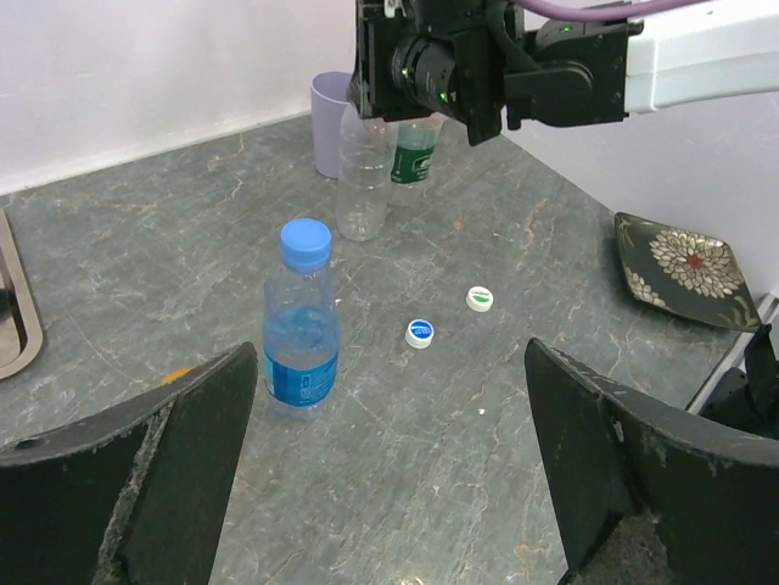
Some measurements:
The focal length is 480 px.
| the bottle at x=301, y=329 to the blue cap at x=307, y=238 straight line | 73 mm |
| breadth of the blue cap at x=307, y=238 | 30 mm |
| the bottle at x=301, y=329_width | 54 mm |
